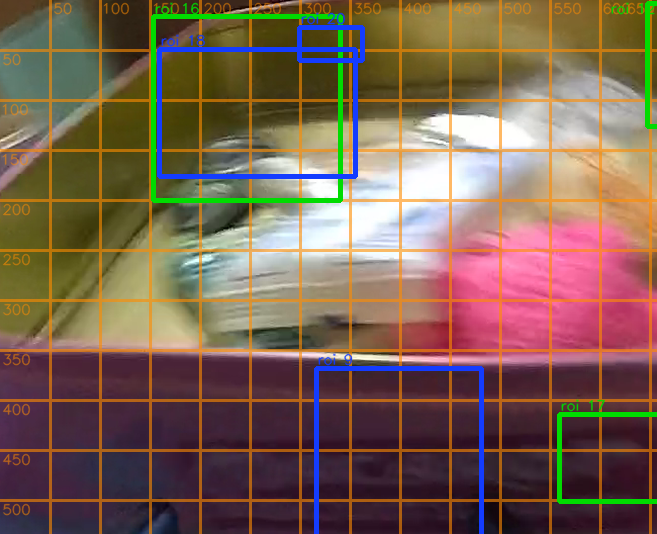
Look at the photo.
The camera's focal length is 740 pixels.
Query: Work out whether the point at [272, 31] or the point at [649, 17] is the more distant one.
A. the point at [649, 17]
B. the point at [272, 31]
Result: B
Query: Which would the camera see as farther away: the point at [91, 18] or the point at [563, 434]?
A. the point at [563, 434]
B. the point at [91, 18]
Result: B
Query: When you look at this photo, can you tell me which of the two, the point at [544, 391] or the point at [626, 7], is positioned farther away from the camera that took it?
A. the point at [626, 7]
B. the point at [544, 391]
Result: A
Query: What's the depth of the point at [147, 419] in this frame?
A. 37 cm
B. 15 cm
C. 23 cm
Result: B
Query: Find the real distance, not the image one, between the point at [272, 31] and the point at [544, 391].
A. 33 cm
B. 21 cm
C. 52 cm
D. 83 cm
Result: A
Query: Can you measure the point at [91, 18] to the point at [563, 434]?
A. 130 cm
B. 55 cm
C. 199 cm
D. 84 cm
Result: B
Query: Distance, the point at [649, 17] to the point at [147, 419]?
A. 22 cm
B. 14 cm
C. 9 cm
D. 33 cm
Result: D
